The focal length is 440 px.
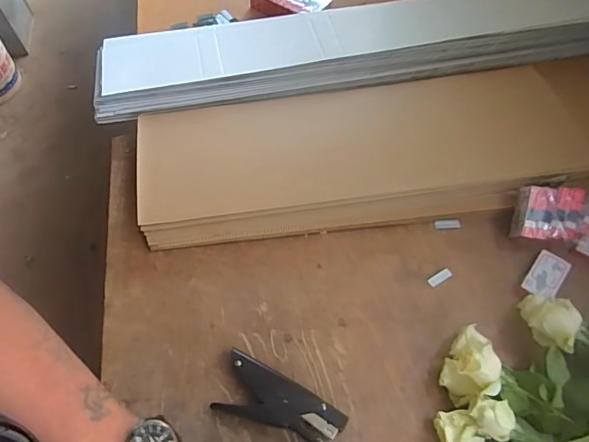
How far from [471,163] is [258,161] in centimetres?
30.1

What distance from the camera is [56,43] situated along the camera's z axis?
1832mm

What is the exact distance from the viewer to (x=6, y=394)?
297mm

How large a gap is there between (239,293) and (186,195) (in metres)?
0.158

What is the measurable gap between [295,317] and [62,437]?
1.108ft

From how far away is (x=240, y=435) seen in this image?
515mm

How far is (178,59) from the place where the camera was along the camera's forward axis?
714mm

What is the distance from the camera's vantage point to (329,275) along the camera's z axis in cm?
62.3

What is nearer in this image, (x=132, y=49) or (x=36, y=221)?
(x=132, y=49)

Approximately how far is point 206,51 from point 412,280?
484 millimetres

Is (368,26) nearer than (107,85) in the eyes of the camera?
No

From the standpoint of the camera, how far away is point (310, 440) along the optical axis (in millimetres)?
510

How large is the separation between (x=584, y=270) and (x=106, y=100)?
2.402 feet

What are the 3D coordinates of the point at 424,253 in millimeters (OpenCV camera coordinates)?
(176, 45, 649)

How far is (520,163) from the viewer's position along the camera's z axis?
672 millimetres

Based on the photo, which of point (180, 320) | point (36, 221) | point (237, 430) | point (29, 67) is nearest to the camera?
point (237, 430)

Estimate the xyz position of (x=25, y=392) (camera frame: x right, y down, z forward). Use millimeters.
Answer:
(-195, 125, 298)

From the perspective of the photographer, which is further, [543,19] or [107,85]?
[543,19]

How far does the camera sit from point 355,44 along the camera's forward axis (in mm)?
750

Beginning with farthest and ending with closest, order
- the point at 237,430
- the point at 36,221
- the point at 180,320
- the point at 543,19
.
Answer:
the point at 36,221 > the point at 543,19 > the point at 180,320 > the point at 237,430

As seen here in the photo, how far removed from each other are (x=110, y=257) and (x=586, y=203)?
0.644 m

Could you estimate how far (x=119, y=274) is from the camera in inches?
23.63

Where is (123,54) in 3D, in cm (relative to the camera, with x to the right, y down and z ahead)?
(-29.2, -28.4, 72.6)
